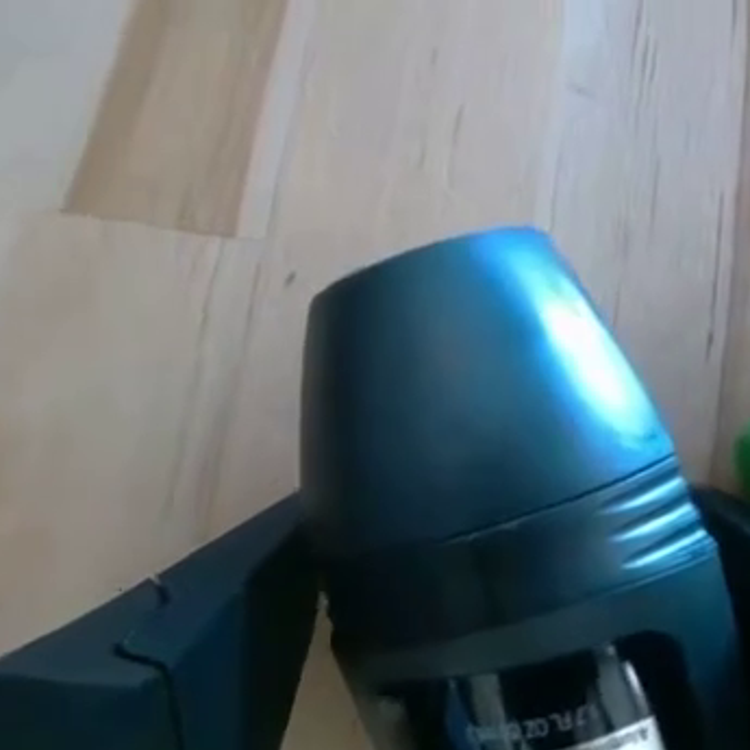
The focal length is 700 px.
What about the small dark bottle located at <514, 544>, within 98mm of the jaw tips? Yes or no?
Yes.
